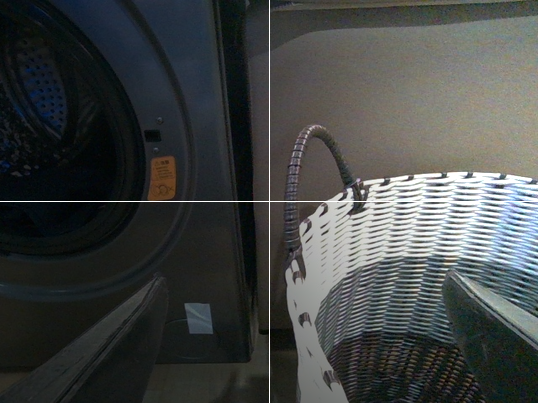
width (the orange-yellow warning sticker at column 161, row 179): 3.4 centimeters
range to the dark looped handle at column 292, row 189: 24.4 centimeters
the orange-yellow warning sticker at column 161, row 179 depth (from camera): 42.7 centimeters
